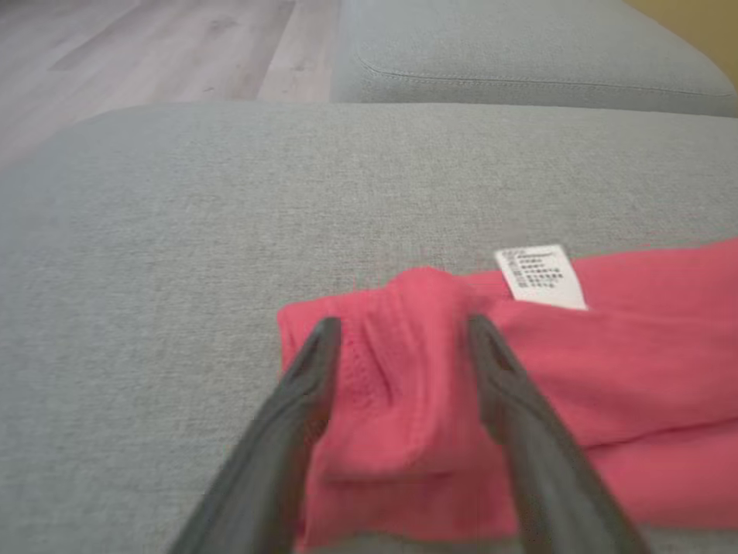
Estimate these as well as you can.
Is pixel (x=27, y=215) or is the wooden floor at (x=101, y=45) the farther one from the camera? the wooden floor at (x=101, y=45)
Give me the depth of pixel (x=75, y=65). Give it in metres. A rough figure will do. about 1.32 m
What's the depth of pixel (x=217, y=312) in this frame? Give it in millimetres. about 153 mm
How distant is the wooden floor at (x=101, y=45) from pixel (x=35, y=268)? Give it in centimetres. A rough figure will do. about 174 cm
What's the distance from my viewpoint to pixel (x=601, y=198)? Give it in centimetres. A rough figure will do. about 19 cm
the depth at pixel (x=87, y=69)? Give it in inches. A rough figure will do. about 51 in
